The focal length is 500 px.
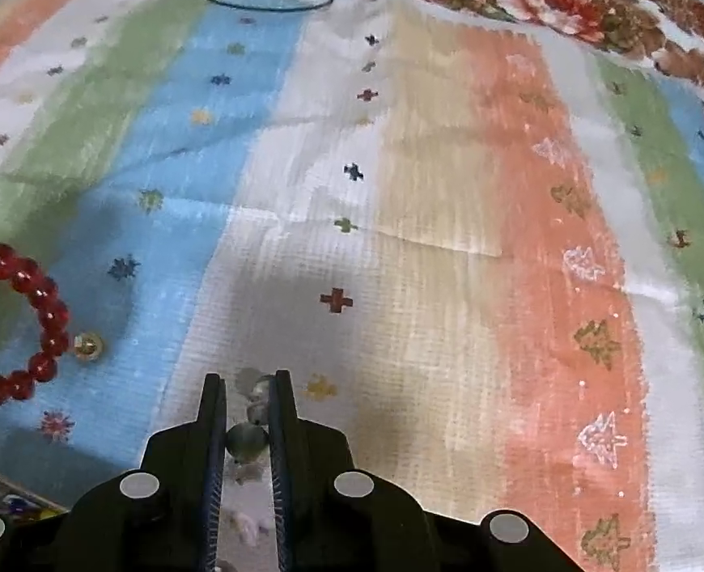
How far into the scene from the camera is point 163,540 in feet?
0.22

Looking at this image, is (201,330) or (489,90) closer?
(201,330)

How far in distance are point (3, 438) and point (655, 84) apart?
81.8 cm

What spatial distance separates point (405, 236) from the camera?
1.133 feet

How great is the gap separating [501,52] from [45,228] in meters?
0.52

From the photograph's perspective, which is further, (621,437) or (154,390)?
(621,437)

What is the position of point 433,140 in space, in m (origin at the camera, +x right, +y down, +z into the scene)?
(0.073, -0.123, 0.414)

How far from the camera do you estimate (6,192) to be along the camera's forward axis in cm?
32.3

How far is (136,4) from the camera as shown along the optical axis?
517mm

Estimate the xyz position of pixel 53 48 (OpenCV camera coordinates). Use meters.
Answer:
(-0.332, -0.278, 0.449)

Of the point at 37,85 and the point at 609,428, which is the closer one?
the point at 609,428

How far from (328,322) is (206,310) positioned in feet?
0.24

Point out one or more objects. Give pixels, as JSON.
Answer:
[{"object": "clear bead bracelet", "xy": [248, 438]}, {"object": "small gold ring", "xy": [89, 347]}]

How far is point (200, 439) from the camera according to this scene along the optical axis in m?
0.09

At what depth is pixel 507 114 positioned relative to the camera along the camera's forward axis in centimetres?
46.3

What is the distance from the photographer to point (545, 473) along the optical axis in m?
0.26

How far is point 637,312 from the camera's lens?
13.50 inches

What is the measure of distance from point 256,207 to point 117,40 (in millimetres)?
313
